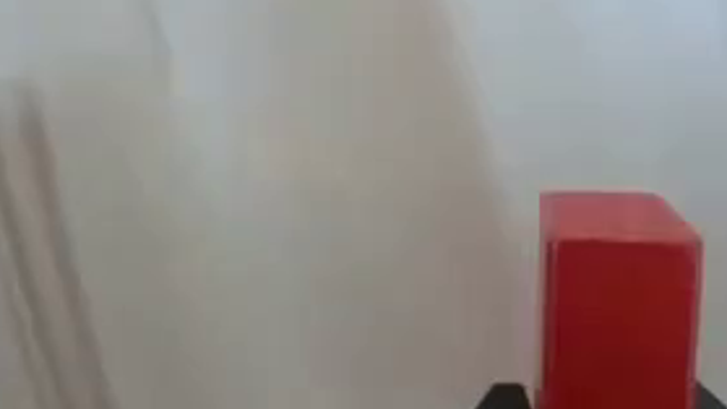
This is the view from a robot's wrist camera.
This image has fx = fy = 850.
The distance from the camera to the spot at pixel (113, 277) is 14 cm.
In this photo, of the red block at (616, 392) and the spot at pixel (168, 319), the more distant one is the spot at pixel (168, 319).
Going straight from the spot at pixel (113, 277) to the red block at (616, 392) covers 9 cm.
